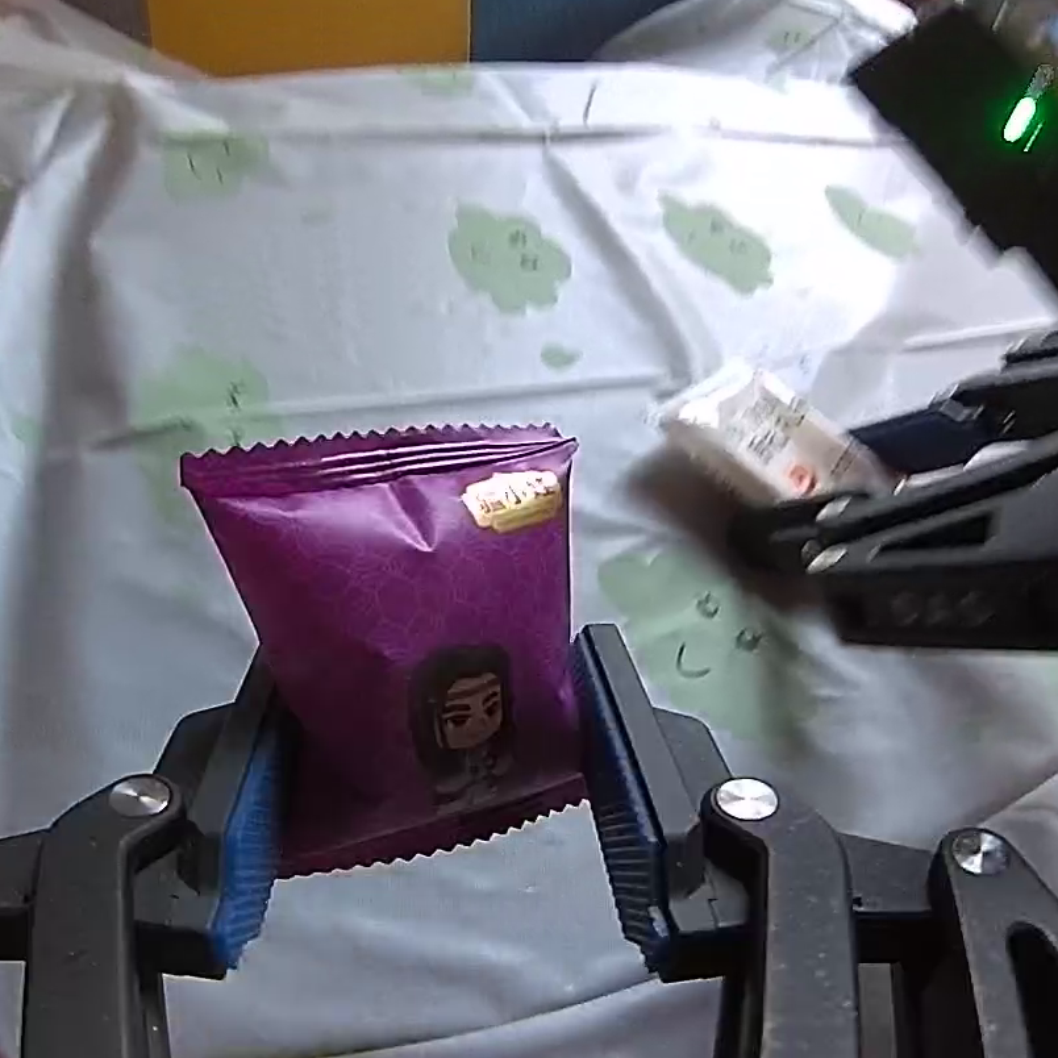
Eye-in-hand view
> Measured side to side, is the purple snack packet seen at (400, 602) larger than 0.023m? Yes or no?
yes
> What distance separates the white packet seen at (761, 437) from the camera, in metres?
0.215m
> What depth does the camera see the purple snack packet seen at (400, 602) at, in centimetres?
9.2cm
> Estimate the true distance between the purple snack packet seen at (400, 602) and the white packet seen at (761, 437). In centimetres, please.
15.7cm
